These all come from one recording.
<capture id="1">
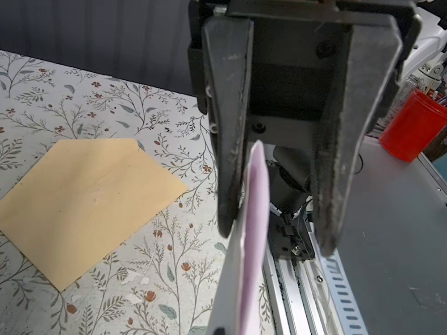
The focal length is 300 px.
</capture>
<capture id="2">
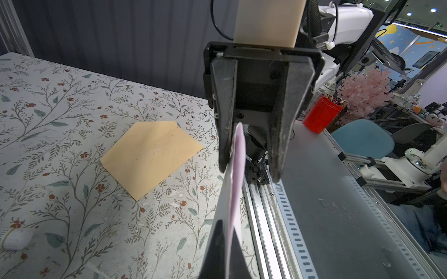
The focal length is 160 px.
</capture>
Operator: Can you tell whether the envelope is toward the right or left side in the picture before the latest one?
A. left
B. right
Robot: A
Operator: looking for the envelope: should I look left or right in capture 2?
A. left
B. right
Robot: A
